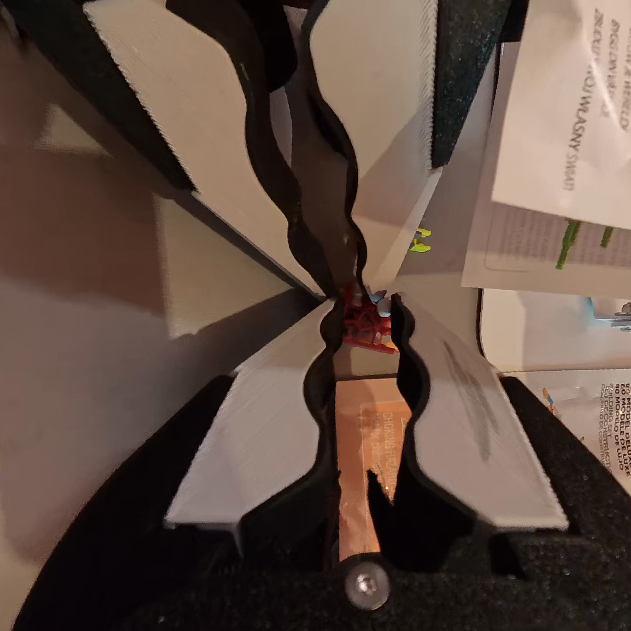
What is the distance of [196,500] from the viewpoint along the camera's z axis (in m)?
0.07

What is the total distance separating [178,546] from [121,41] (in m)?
0.09

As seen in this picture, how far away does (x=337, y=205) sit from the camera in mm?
170

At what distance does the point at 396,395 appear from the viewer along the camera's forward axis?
0.548 ft

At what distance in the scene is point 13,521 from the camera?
0.406ft

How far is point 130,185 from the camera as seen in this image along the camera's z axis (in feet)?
0.46

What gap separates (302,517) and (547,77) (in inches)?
3.27

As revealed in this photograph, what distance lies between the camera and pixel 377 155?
0.09 metres

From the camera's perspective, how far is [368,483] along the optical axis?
0.513 feet

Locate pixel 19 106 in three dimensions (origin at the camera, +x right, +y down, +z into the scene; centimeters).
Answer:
(-8.4, -6.0, 13.1)

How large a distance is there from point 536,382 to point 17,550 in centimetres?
23.3

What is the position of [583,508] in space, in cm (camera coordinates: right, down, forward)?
(4.5, 3.2, 5.7)

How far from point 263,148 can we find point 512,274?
8.7 centimetres

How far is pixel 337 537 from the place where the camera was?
0.16 metres

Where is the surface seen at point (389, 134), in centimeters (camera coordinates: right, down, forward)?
(1.8, -4.0, 8.8)

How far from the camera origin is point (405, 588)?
48mm
